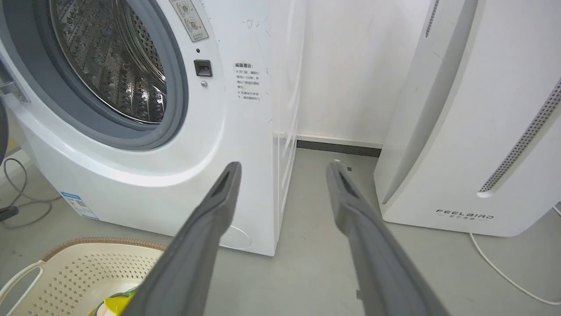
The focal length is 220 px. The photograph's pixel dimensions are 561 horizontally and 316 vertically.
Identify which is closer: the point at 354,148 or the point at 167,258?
the point at 167,258

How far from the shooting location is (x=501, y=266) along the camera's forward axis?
21.51 inches

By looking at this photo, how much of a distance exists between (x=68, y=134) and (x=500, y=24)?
0.81 metres

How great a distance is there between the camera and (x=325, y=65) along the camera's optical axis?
28.80 inches

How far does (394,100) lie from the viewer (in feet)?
2.46

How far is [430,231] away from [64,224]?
1.14 meters

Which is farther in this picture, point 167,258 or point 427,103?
point 427,103

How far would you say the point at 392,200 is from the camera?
1.950ft

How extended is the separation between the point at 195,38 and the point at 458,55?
17.31 inches

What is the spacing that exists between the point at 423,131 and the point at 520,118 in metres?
0.16

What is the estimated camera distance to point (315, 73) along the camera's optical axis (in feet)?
2.48

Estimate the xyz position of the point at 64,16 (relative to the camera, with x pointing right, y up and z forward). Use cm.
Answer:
(-52.9, 34.5, 49.7)

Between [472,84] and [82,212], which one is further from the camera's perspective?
[82,212]

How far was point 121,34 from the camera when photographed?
0.61 m

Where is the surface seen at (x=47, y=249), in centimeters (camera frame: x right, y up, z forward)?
(-67.0, -26.8, 58.6)

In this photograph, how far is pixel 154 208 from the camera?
516mm

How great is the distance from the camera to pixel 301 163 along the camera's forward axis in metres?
0.90

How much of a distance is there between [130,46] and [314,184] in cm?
74.2

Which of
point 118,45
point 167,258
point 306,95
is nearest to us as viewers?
point 167,258

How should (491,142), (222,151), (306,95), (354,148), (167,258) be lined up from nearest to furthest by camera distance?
(167,258) < (222,151) < (491,142) < (306,95) < (354,148)

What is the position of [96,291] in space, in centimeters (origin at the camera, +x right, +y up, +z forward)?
(-44.1, -32.6, 49.9)

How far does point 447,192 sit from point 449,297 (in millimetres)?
253

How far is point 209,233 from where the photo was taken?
7.3cm
